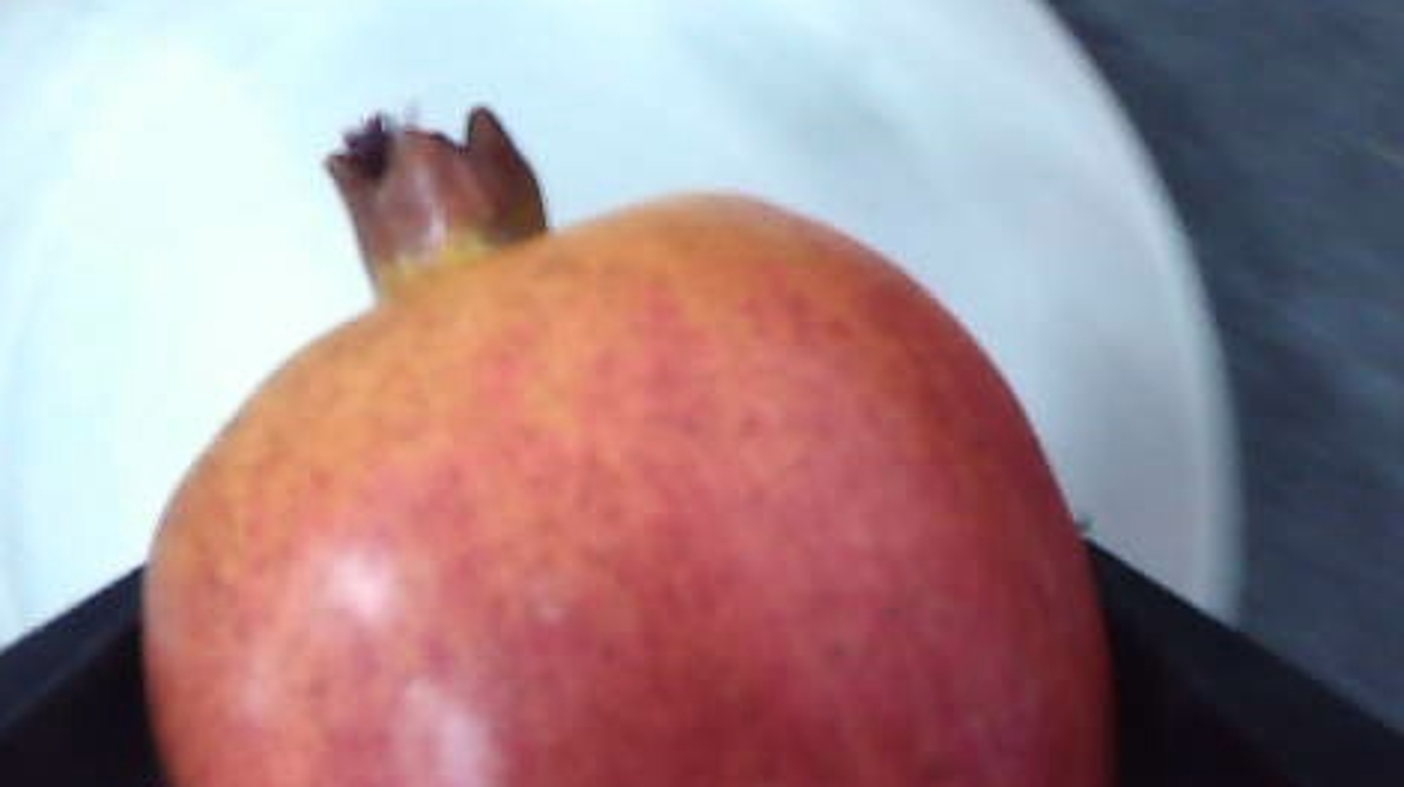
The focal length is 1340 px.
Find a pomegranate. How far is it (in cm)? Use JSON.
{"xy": [627, 615], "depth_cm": 8.2}
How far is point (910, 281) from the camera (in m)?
0.105
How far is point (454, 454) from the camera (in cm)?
8.8
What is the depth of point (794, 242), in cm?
10.1
